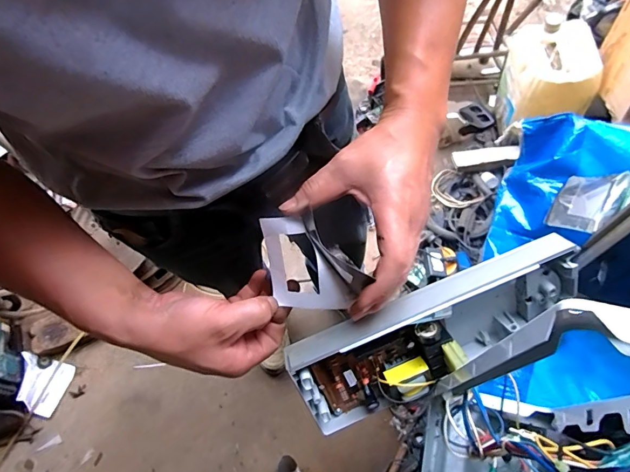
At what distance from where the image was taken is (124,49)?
243 millimetres

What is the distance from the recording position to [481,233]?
1256 millimetres

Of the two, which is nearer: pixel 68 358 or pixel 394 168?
pixel 394 168

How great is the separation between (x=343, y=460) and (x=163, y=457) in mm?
503

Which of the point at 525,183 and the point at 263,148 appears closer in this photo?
the point at 263,148

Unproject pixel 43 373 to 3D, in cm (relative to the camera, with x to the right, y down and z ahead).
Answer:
(-80.5, 41.2, 124.6)

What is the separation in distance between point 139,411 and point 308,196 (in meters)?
1.15

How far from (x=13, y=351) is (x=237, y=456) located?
71.3 centimetres

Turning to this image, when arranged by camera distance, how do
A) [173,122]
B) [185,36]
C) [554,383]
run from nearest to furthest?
[185,36], [173,122], [554,383]

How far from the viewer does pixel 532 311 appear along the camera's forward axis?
1.147ft

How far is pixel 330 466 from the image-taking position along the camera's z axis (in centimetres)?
106.5

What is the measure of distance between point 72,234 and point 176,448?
3.353 ft

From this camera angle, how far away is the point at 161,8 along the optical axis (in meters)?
0.24

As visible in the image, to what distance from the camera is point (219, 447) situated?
44.56 inches

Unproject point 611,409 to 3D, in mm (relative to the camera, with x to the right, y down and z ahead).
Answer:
(183, 106, 231)

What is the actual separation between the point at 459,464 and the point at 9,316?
1.36 m

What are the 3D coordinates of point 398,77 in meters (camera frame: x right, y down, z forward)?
(0.067, -0.126, 0.316)

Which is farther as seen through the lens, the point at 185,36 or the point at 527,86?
the point at 527,86

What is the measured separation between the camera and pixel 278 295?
35.2 centimetres

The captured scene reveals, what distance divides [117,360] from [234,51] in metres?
1.20

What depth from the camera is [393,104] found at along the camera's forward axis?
1.035ft

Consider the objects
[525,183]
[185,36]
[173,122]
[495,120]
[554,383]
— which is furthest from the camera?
[495,120]

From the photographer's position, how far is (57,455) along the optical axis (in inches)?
45.83
